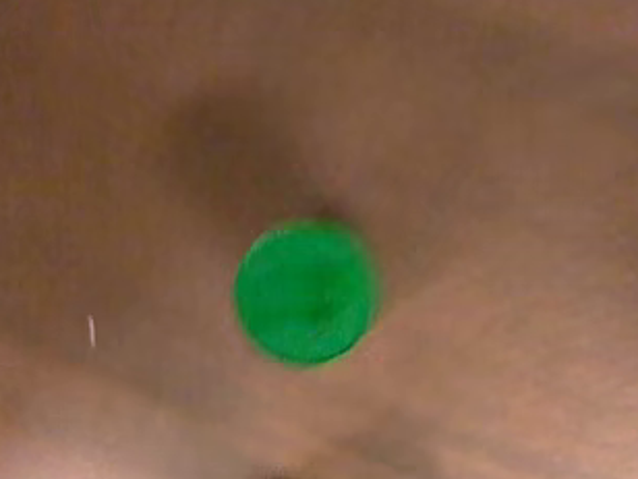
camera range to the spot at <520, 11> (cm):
39
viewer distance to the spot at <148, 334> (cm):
40
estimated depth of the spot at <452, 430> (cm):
38
